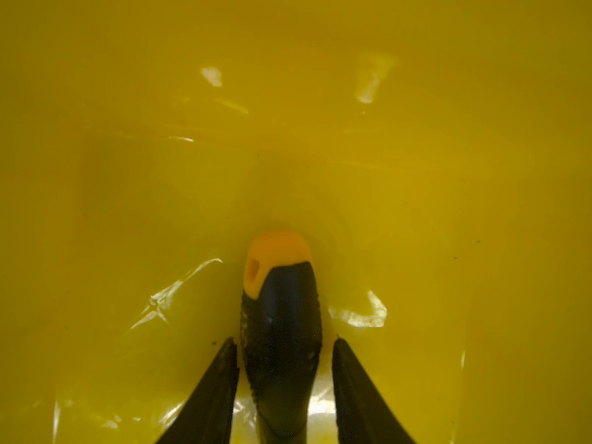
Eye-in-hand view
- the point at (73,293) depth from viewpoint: 0.084 metres
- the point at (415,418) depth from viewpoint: 0.114 metres
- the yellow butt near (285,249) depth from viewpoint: 0.081 metres
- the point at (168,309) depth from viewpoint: 0.095 metres
